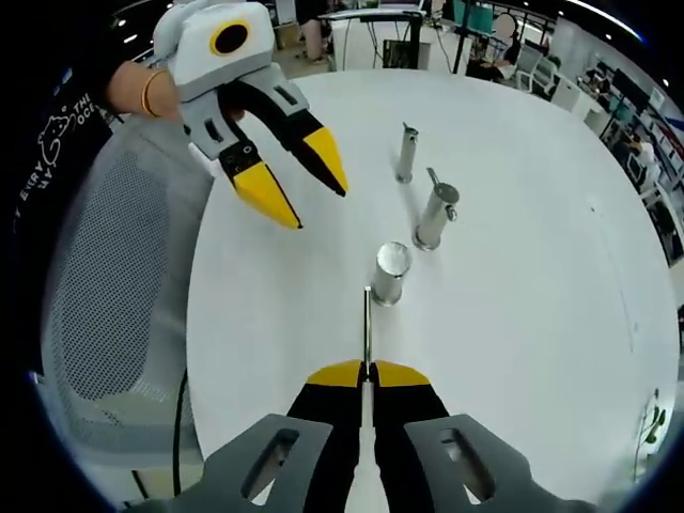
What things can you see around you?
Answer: White table, metal cylinders, thin metal rod, two grippers, mesh chair, people, desks
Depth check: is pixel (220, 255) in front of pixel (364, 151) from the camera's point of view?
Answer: Yes
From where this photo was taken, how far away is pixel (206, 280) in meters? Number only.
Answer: 0.189
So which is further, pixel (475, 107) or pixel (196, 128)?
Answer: pixel (475, 107)
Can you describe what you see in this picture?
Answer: Two grippers with yellow-tipped fingers are over a white table with upright metal cylinders on it, one gripping a thin metal rod, with an office in the background.
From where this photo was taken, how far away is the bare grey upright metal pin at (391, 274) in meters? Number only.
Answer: 0.118
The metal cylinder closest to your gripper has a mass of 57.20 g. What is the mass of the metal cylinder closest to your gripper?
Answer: Its mass is 57.20 g.
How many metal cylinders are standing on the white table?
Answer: Three cylinders
